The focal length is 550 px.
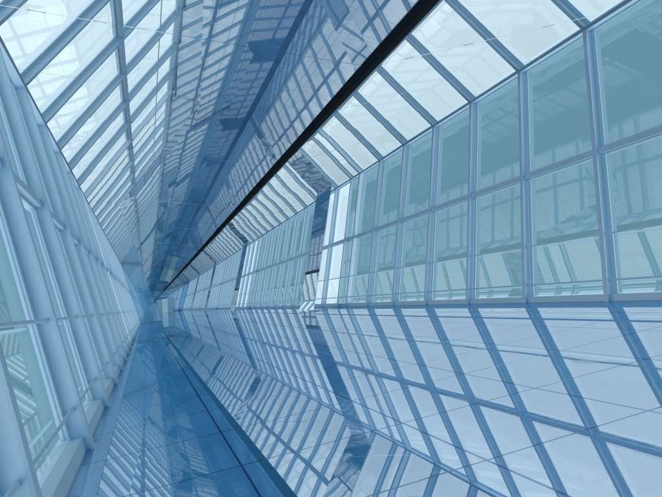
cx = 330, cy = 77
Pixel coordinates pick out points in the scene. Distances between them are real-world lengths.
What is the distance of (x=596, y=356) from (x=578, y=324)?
205 cm

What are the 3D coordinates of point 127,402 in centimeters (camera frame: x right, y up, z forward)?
(-218, -348, 587)

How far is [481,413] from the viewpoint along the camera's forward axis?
3.36m

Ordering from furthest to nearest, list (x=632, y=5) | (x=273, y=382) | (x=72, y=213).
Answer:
(x=72, y=213), (x=632, y=5), (x=273, y=382)

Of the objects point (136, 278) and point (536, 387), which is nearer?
point (536, 387)

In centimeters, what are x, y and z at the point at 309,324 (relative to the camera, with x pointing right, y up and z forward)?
(-50, -584, 1297)

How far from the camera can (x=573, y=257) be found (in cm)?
4008

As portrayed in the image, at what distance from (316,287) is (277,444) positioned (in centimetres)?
1652

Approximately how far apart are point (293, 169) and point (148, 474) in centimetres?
1073

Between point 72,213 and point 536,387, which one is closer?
point 536,387

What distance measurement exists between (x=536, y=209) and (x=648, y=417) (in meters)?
41.1

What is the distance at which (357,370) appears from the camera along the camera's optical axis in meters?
5.59

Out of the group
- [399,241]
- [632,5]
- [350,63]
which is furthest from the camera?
[399,241]

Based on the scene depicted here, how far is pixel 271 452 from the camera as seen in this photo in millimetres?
3253

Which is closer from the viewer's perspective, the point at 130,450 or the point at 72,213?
the point at 130,450

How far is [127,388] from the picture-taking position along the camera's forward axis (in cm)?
699

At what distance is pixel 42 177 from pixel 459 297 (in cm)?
3200

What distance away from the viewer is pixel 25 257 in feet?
14.3

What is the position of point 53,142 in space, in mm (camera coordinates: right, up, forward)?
(-5800, -1341, 11434)

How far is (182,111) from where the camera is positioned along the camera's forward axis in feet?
31.2

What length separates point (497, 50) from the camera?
921 cm

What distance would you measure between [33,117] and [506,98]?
1639 inches

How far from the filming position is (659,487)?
2.03 m
